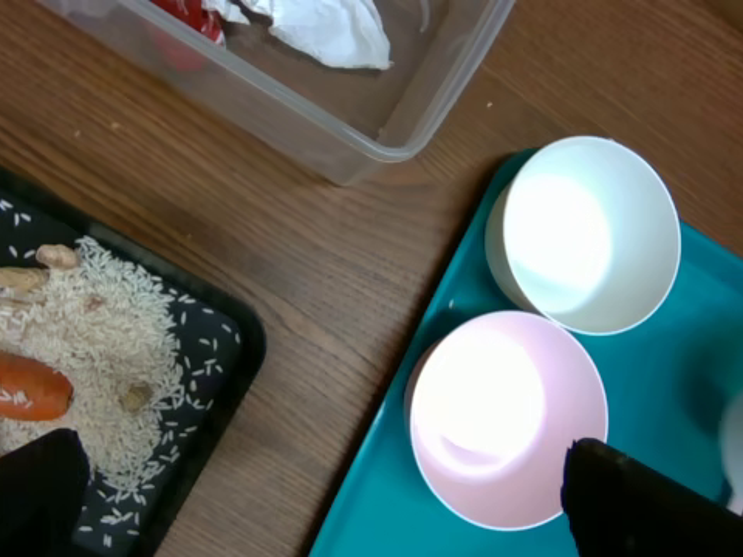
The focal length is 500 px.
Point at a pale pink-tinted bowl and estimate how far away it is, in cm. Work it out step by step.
Position in the image: (499, 489)
Opposite edges: (448, 506), (557, 326)
Size in the image = √((557 - 448)² + (506 - 326)²) = 210 px
Real size ≈ 12.1 cm
Depth = focal length · real size / size in the image = 500 · 12.1 / 210 = 28.8 cm
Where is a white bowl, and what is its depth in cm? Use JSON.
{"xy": [584, 218], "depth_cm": 34.6}
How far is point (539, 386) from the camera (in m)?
0.321
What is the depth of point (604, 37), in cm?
37.2
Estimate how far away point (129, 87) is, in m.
0.300
